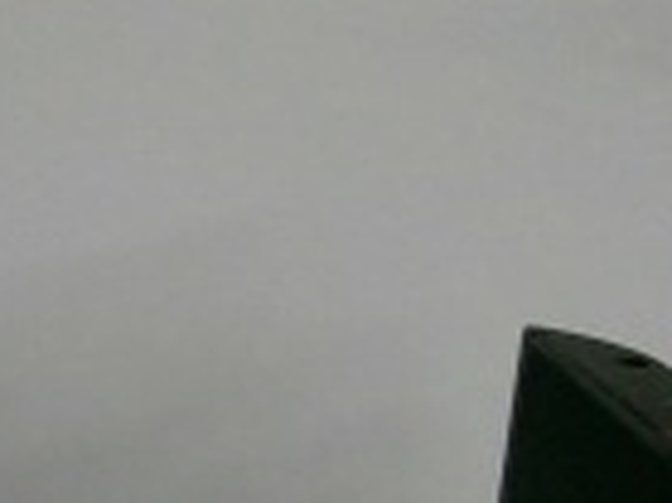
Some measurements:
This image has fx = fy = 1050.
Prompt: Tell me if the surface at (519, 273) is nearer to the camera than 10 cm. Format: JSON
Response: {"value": false}

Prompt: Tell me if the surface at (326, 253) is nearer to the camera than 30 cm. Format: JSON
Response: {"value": true}

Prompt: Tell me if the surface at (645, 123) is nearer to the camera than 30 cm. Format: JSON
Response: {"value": true}

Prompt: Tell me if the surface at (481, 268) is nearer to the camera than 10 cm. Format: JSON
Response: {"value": false}

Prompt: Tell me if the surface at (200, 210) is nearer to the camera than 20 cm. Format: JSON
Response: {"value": true}

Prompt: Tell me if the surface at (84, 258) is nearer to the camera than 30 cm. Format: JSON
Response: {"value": true}

